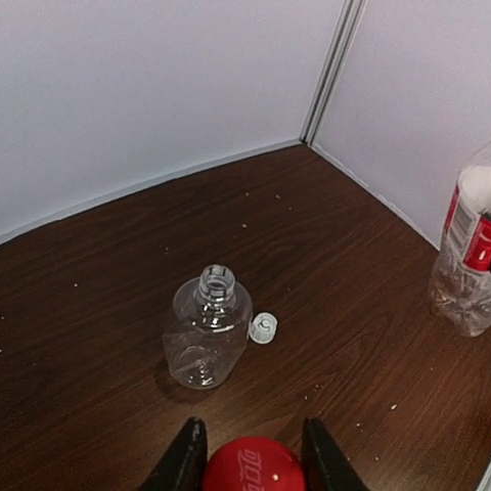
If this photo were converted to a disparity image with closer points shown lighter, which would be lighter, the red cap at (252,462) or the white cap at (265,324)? the red cap
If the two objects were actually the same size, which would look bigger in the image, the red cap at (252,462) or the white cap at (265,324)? the red cap
